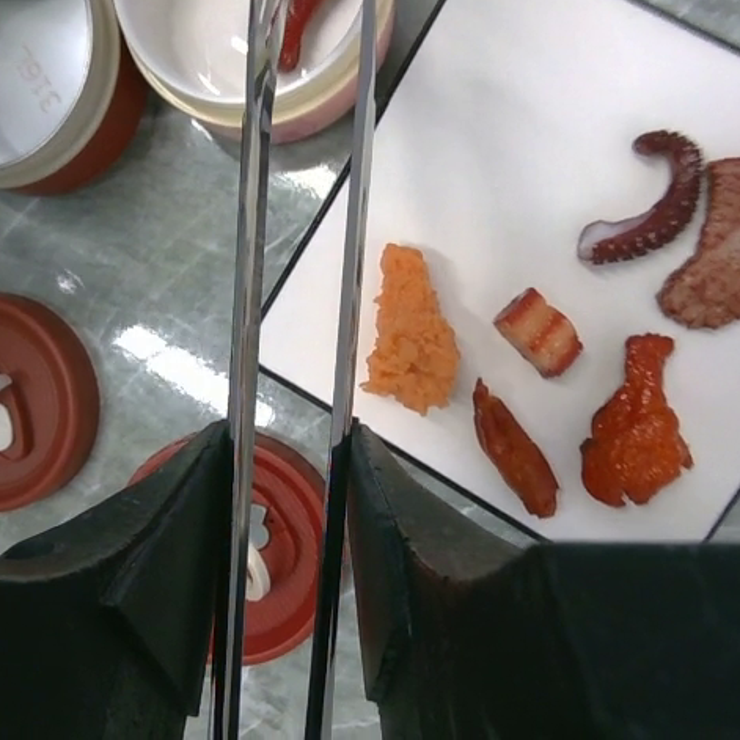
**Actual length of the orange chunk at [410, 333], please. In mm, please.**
61 millimeters

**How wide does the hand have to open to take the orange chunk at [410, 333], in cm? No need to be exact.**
3 centimeters

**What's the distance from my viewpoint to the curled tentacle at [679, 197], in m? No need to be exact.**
0.25 meters

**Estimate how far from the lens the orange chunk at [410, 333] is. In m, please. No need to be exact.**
0.25 meters

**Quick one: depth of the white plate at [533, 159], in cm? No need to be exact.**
27 centimeters

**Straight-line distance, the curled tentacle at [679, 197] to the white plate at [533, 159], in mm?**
60 millimeters

